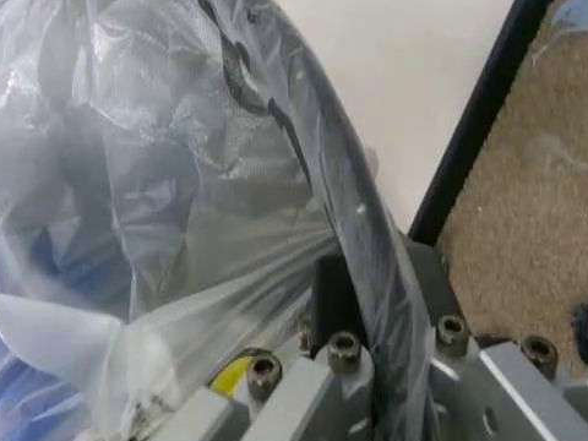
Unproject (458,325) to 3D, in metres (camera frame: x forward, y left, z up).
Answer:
(0.087, -0.037, -0.018)

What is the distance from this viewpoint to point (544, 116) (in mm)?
441

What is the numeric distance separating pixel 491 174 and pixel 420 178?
8.9 centimetres

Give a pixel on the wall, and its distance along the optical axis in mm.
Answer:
[399, 26], 410 mm

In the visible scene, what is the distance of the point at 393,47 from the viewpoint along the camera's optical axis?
417 millimetres

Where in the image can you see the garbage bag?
(93, 246)

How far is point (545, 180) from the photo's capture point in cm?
42.8

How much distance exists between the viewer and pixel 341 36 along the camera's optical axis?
1.283ft

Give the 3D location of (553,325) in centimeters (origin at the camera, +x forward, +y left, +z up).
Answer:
(39.8, -27.5, -8.3)

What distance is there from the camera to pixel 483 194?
0.493m

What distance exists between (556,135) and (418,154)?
0.153 metres

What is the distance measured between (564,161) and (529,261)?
0.090 meters

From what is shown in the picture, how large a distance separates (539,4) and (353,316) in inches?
19.36

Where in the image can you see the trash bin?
[301,124]

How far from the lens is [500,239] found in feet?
1.524

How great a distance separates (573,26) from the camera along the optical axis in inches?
16.78

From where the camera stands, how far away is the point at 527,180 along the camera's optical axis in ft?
1.464
